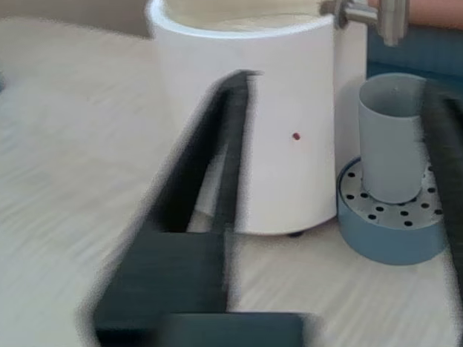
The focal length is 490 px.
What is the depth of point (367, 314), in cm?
45.1
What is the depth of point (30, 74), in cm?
97.2
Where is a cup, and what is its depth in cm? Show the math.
Position in the image: (389, 95)
Opposite edges: (391, 73), (394, 203)
Span in the image = √((394 - 391)² + (203 - 73)²) = 130 px
Real span ≈ 13.2 cm
Distance = focal length · real span / span in the image = 490 · 13.2 / 130 = 49.8 cm
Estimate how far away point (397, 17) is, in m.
0.423
